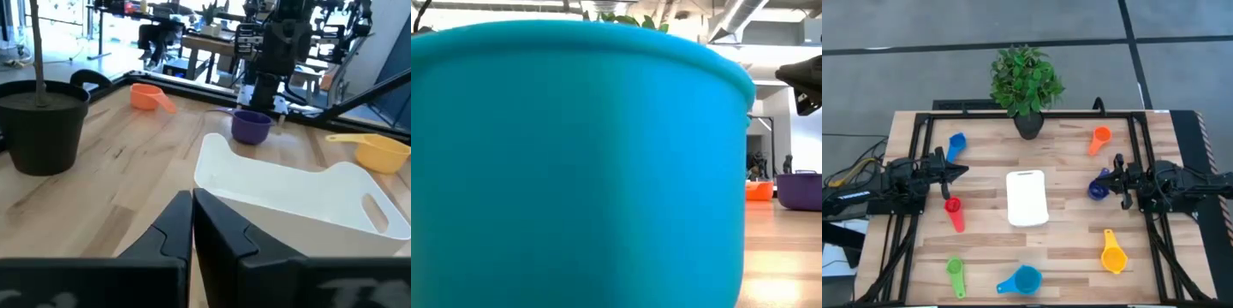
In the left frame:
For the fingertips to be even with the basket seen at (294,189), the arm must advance 26.1cm.
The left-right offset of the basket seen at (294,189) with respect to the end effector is 17.1cm right.
